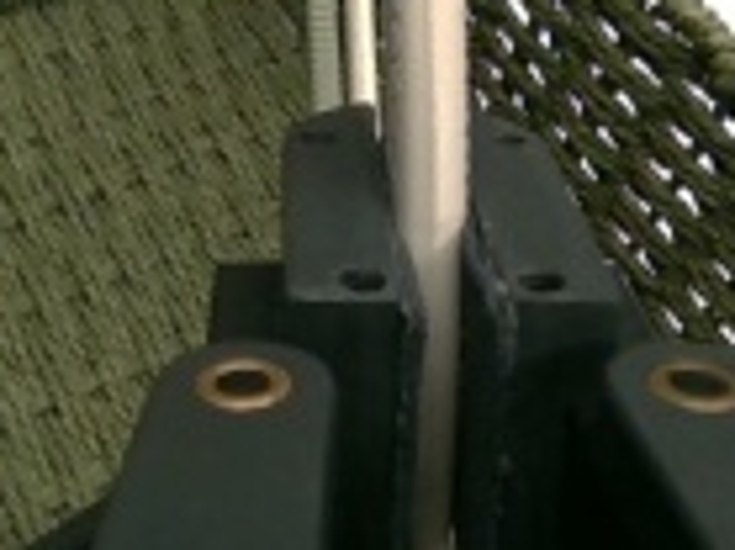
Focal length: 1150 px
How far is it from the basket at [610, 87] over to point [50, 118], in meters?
0.16 m

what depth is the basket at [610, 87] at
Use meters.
0.25 m

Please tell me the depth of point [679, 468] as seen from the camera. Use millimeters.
67 mm

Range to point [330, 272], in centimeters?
8 cm

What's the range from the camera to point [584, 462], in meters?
0.08 m

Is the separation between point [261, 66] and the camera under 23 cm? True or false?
false

